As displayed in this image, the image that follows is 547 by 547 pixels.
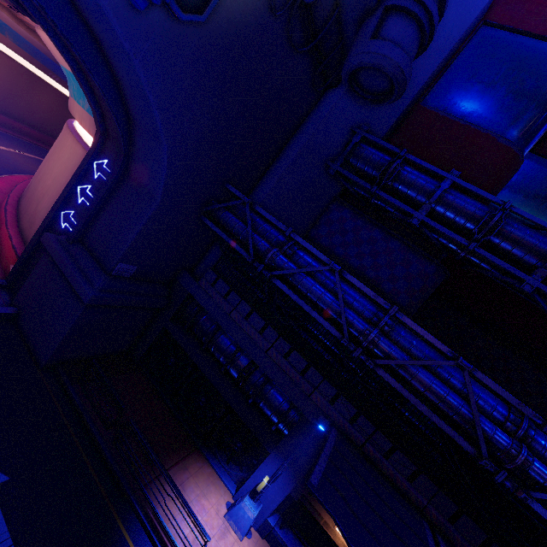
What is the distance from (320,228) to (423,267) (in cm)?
570

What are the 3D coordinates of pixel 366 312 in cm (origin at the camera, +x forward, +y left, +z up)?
(1070, -363, -152)

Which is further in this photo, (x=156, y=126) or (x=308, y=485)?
(x=156, y=126)

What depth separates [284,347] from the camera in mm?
12156

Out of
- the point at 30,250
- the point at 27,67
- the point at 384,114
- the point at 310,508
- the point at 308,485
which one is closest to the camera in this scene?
the point at 308,485

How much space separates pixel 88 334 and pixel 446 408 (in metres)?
14.1

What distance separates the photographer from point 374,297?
9.83 m

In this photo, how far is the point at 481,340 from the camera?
61.4 ft

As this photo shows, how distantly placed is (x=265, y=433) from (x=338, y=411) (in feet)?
11.0

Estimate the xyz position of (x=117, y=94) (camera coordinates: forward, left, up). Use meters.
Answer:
(9.93, 5.66, 6.50)

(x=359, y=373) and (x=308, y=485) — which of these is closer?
(x=308, y=485)

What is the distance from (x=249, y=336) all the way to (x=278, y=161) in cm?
920

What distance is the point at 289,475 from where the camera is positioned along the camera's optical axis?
11141 millimetres

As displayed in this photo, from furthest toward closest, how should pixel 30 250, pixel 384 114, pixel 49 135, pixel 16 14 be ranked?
pixel 49 135 → pixel 16 14 → pixel 384 114 → pixel 30 250

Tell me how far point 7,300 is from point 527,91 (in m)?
27.6

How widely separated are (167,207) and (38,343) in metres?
7.97

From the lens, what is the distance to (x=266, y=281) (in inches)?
554

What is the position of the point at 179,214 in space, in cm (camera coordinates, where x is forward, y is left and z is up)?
(1212, 418, 263)

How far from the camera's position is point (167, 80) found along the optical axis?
27.8ft

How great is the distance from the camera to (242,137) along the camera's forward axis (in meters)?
12.0

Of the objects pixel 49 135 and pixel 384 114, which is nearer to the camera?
pixel 384 114

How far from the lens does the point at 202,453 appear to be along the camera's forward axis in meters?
12.7

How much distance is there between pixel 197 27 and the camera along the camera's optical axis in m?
8.14
